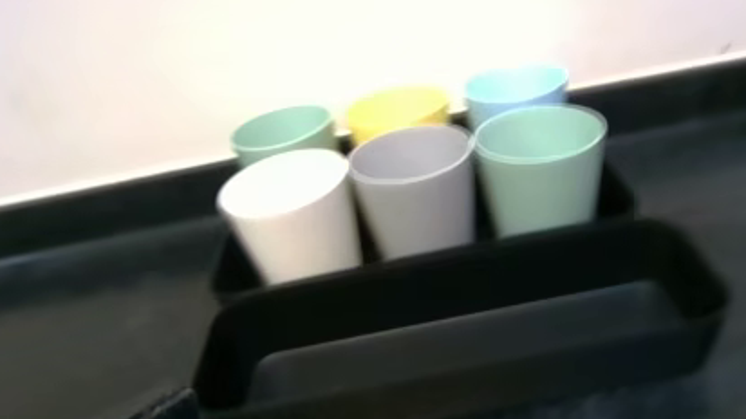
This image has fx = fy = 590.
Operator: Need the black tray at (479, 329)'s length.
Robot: 282 millimetres
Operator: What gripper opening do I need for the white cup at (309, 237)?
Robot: 74 millimetres
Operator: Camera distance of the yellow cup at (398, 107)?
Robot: 491 millimetres
